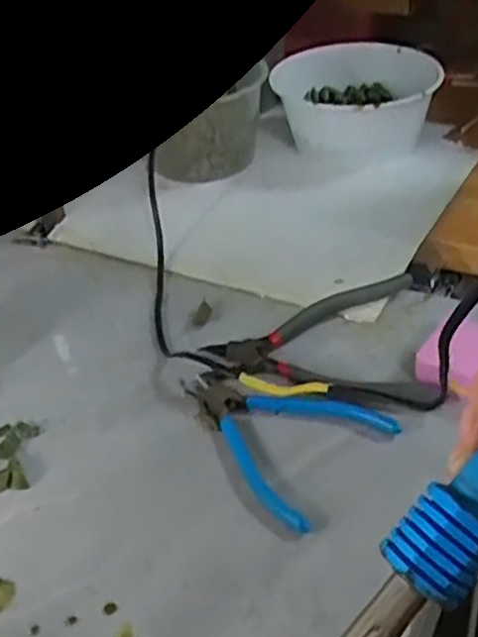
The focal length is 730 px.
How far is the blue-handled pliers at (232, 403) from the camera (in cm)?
48.5
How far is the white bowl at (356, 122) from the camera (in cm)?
76.1
